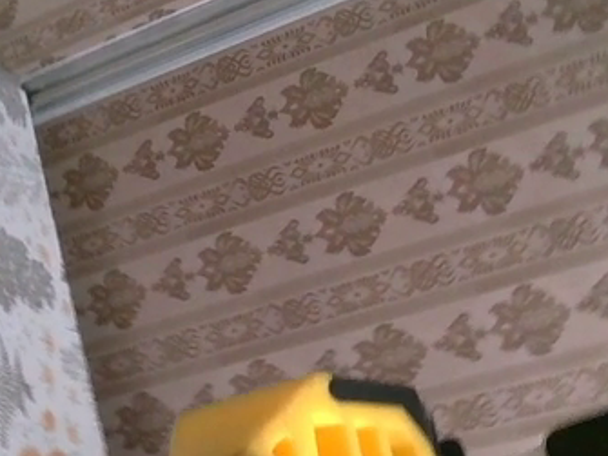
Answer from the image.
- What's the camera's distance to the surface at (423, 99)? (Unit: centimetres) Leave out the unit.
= 75.0
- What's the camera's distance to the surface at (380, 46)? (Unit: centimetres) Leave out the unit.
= 76.8
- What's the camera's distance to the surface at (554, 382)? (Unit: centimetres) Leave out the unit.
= 67.6
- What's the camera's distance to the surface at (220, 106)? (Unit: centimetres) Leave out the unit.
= 79.0
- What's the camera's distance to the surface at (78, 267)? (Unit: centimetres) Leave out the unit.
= 78.7
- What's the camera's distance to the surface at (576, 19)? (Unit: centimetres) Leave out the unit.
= 73.9
